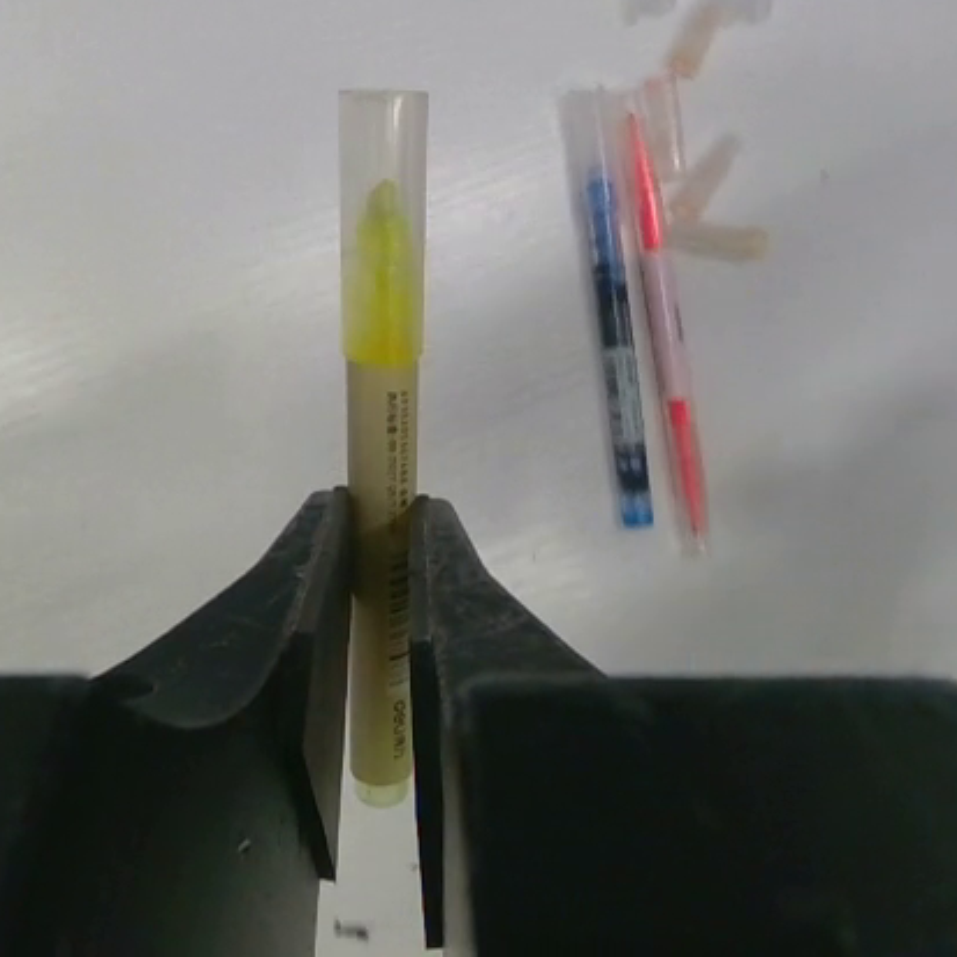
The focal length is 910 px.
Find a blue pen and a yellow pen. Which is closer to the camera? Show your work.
Blue pen: at (585, 110), depth: about 29.0 cm
Yellow pen: at (383, 123), depth: about 12.8 cm
Compare the depths: 12.8 < 29.0
Answer: yellow pen
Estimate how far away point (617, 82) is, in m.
0.293
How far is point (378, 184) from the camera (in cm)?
12.9
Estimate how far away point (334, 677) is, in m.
0.108
